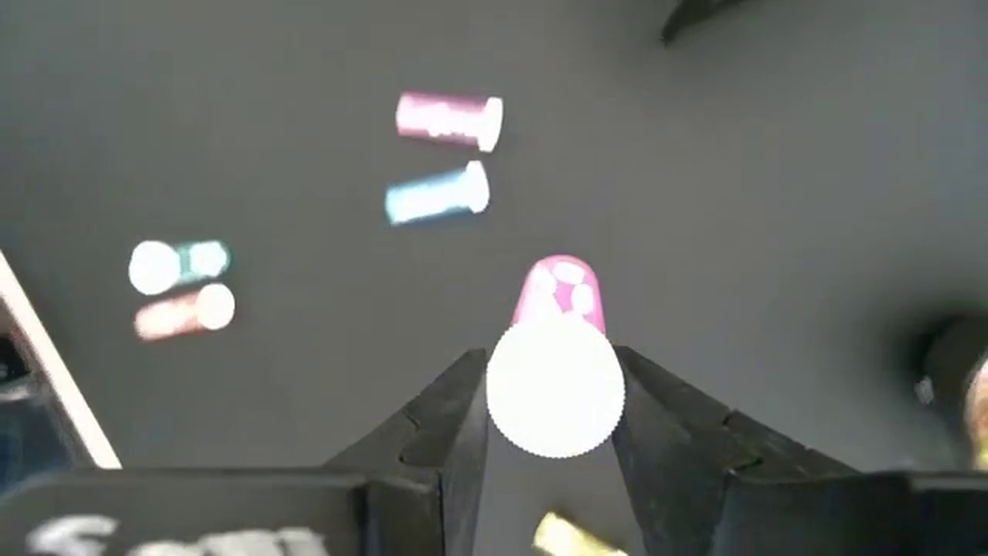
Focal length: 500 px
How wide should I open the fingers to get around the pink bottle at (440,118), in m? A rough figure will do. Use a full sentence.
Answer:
The pink bottle at (440,118) has a width of 0.03m.
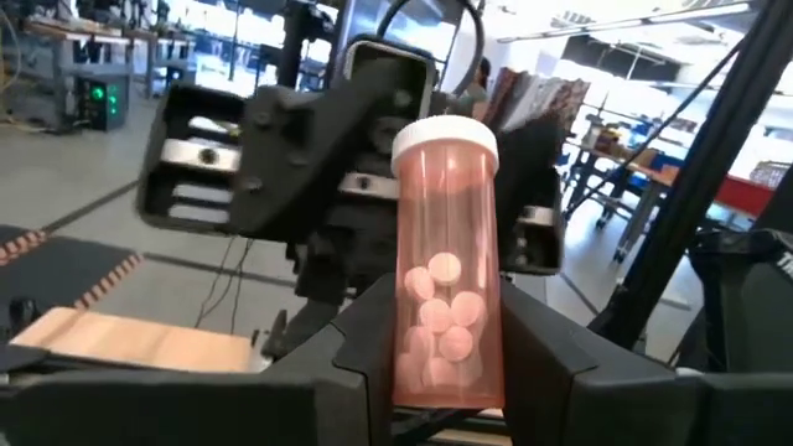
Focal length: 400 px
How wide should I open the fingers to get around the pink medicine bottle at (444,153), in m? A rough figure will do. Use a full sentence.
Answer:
The pink medicine bottle at (444,153) has a width of 0.02m.
